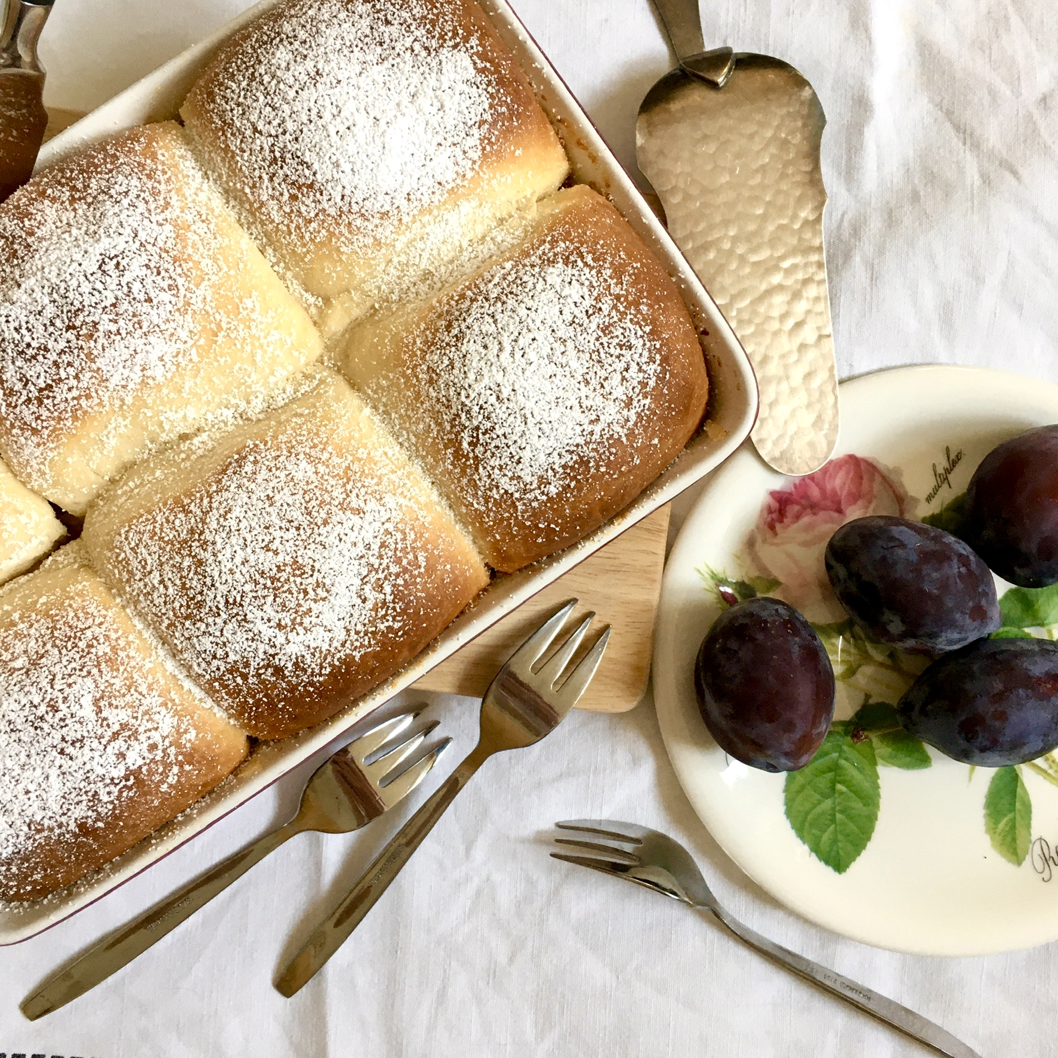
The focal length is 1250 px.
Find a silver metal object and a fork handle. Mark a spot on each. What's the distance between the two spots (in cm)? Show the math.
Silver metal object: at (320, 810), depth ≈ 37.0 cm
Fork handle: at (149, 926), depth ≈ 37.7 cm
Offset in the image plane ≈ 6.4 cm
Depth offset = 37.7 - 37.0 = 0.7 cm
Total distance = sqrt(offset in the image plane^2 + depth offset^2) = sqrt(6.4^2 + 0.7^2) = 6.4 cm
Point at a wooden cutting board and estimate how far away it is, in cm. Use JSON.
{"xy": [591, 585], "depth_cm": 36.7}
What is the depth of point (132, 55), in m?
0.361
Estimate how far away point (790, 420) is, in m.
0.369
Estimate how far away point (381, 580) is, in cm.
30.8
